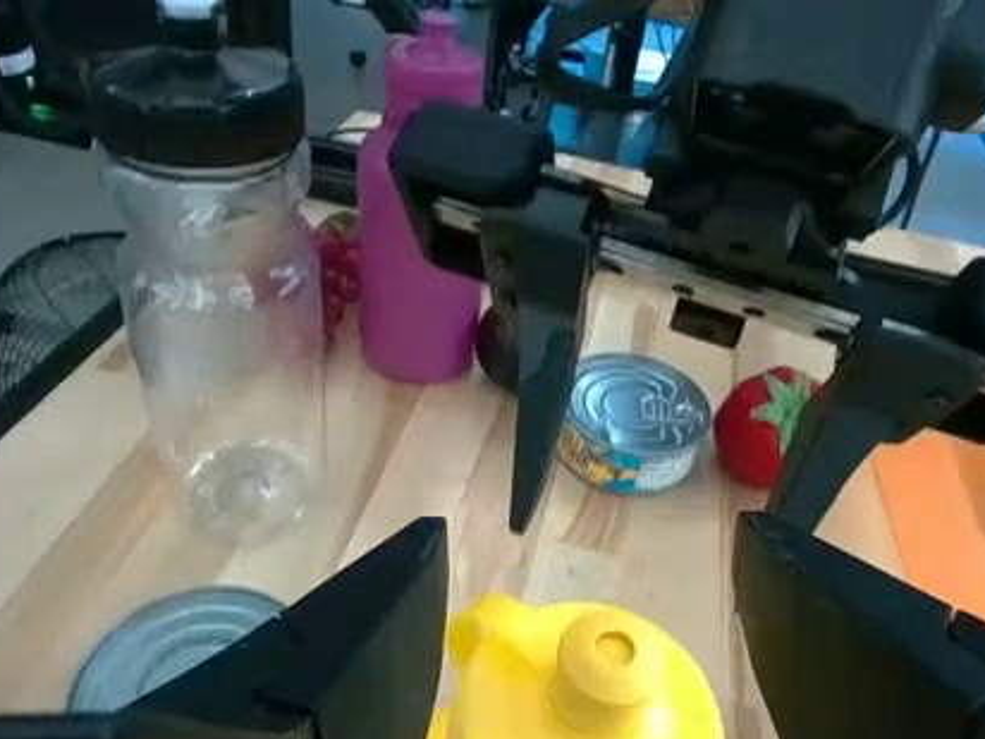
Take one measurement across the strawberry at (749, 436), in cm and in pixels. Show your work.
Actual size ≈ 6.4 cm
Edge pixels: (732, 476), (781, 367)
Apparent size = sqrt((781 - 732)^2 + (476 - 367)^2) = 120 px
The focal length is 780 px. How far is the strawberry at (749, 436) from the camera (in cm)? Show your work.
Distance from the camera = focal length * actual size / apparent size = 780 * 6.4 / 120 = 41.6 cm
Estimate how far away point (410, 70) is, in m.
0.36
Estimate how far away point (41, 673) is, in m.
0.30
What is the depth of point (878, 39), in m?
0.14
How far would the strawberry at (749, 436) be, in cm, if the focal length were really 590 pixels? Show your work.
Distance from the camera = focal length * actual size / apparent size = 590 * 6.4 / 120 = 31.5 cm
